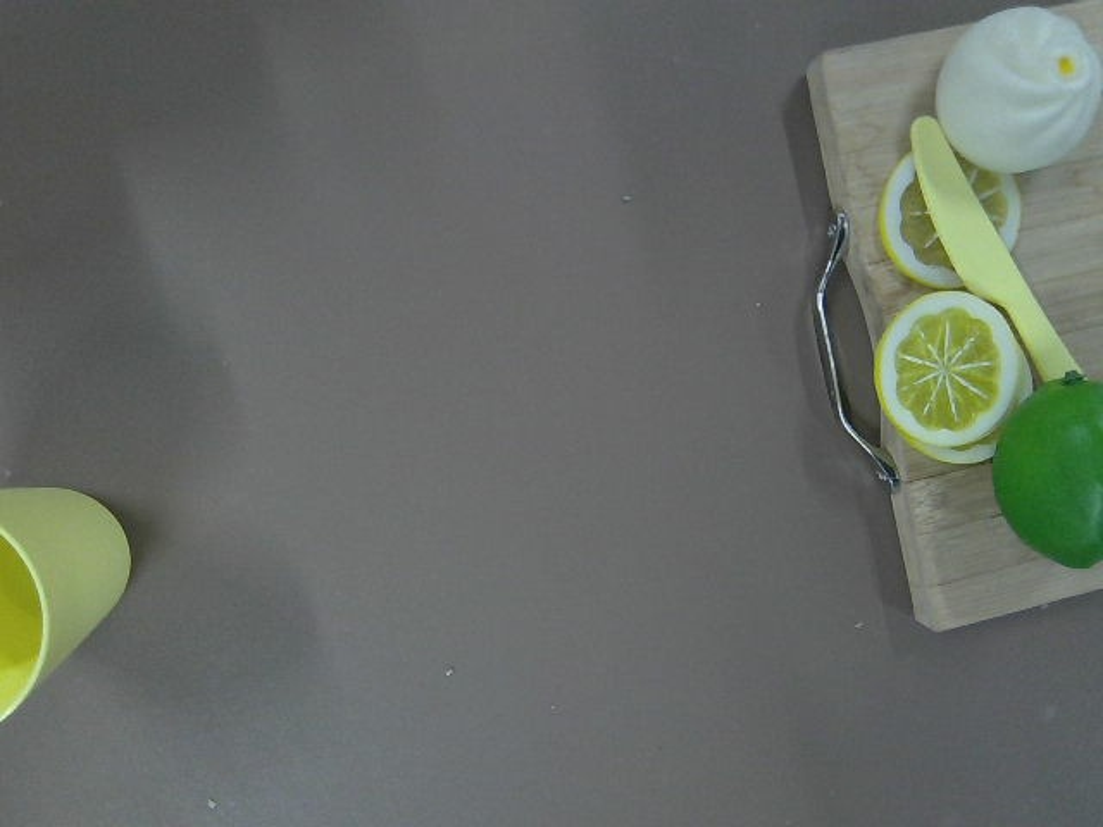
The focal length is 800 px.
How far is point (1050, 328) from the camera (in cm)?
31.5
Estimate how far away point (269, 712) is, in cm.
32.3
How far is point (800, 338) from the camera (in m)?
0.33
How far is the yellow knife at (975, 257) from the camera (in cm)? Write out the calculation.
True size: about 2.2 cm
Edge pixels: (954, 269), (1002, 242)
Size in pixels = sqrt((1002 - 954)^2 + (269 - 242)^2) = 55 px
Depth = focal length * true size / size in pixels = 800 * 2.2 / 55 = 32.0 cm
